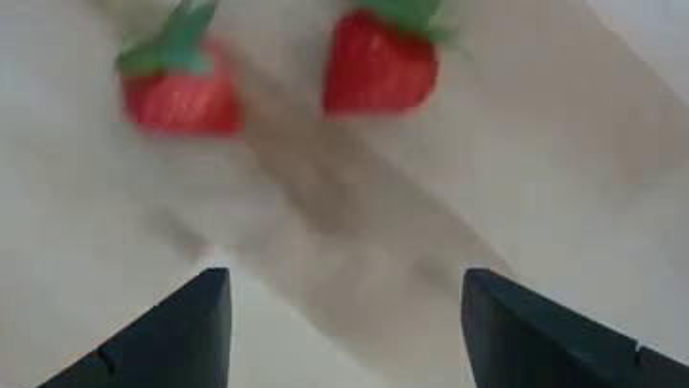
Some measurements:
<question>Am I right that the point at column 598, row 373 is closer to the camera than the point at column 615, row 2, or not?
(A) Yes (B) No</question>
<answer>(A)</answer>
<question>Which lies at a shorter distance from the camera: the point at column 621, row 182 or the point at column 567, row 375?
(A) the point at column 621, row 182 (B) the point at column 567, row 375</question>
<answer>(B)</answer>
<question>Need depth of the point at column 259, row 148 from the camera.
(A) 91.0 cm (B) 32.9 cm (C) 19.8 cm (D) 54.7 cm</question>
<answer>(C)</answer>
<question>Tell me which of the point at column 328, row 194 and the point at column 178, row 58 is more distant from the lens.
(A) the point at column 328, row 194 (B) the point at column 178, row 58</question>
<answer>(A)</answer>
